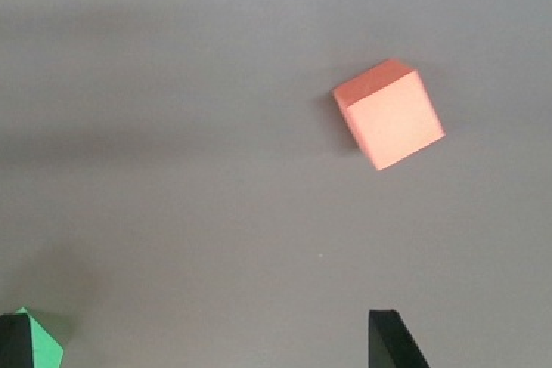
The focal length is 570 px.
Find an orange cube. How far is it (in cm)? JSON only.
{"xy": [387, 107], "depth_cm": 44.7}
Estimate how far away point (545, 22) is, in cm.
50.2
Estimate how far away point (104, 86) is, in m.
0.484
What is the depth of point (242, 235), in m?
0.533
